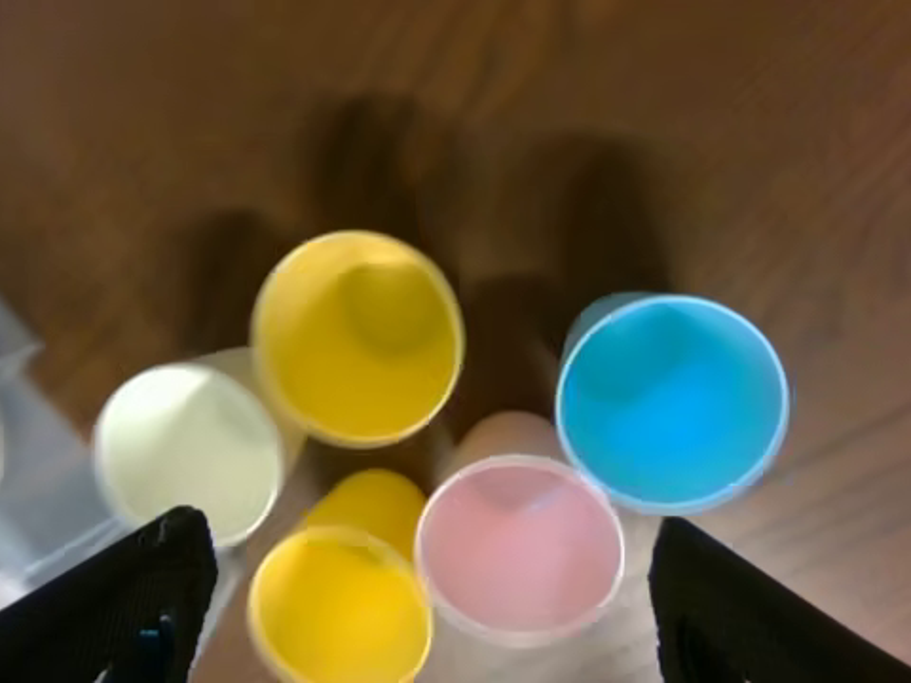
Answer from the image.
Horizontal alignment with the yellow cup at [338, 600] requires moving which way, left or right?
left
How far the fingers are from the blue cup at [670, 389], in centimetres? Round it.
22
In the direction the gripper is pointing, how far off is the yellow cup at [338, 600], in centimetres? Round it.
14
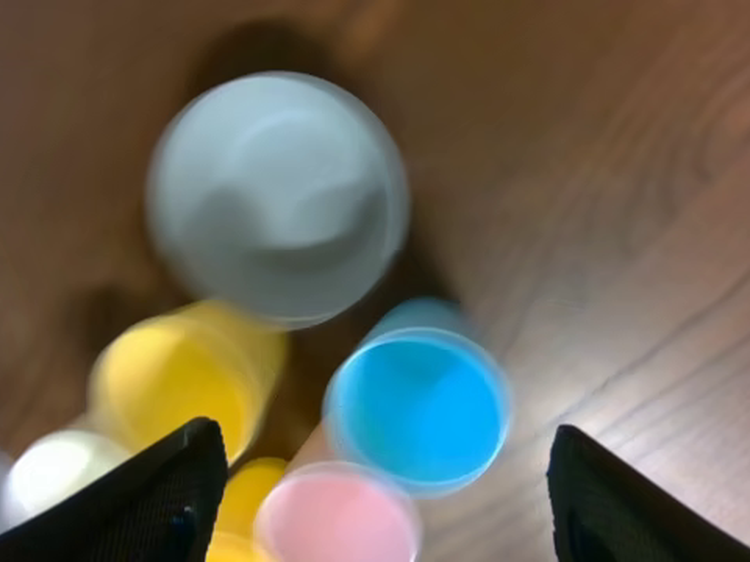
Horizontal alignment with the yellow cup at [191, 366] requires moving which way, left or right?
left
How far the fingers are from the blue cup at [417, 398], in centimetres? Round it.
14
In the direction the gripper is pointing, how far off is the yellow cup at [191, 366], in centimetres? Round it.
12
